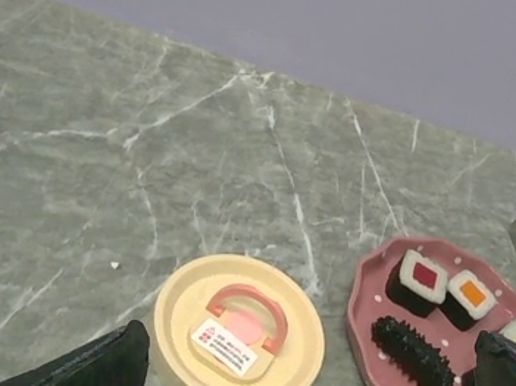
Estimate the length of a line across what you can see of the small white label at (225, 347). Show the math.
True size ≈ 3.9 cm
Opposite edges: (200, 327), (249, 366)
Size in pixels = √((249 − 200)² + (366 − 327)²) = 63 px
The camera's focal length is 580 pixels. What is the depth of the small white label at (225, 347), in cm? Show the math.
Depth = focal length × true size / size in pixels = 580 × 3.9 / 63 = 35.9 cm
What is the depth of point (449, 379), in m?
0.414
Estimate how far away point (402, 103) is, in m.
0.647
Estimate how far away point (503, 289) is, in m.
0.514
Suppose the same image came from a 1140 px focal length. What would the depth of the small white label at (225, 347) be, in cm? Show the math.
Depth = focal length × true size / size in pixels = 1140 × 3.9 / 63 = 70.6 cm
